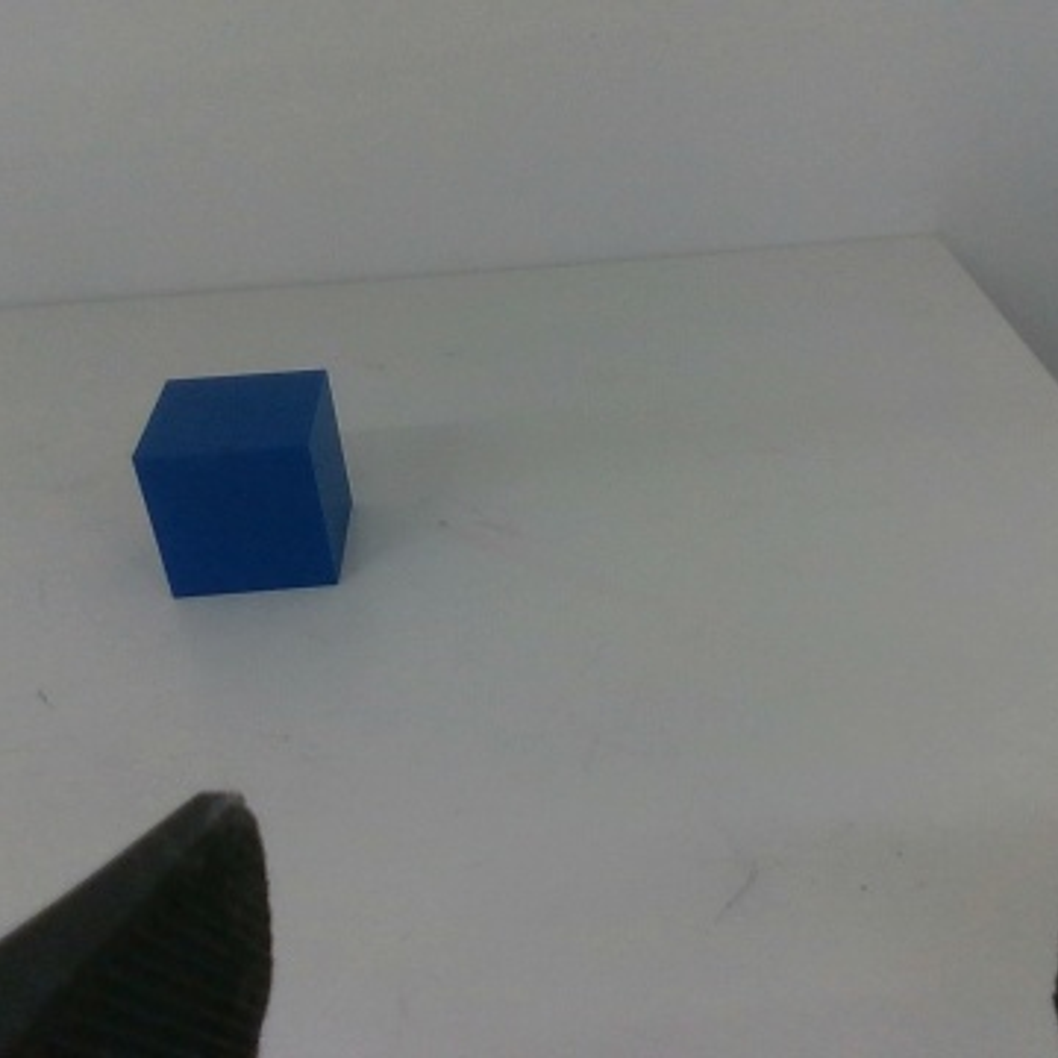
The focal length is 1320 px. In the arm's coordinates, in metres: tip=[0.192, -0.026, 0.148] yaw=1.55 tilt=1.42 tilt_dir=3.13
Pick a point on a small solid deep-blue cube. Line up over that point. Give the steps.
Small solid deep-blue cube: pixel (236, 459)
Spot straight below the gripper: below the picture
Error right in the picture ≈ -0.117 m
Error up in the picture ≈ 0.259 m
Picture right, in the arm's axes = (cos(yaw), sin(yaw)) = (cos(1.55), sin(1.55)) = (0.021, 1.000)
Picture up, in the arm's axes = (-sin(yaw), cos(yaw)) = (-1.000, 0.021)
Move = error right × picture right + error up × picture up = -0.117 × (0.021, 1.000) + 0.259 × (-1.000, 0.021) = (-0.261, -0.112) m
Target = tip + move = (0.192, -0.026) + (-0.261, -0.112) = (-0.069, -0.138) m
Distance to move = √((-0.261)² + (-0.112)²) = 0.284 m
Lined up before the move (within 0.02 m)? 0.284 ≥ 0.02, so no
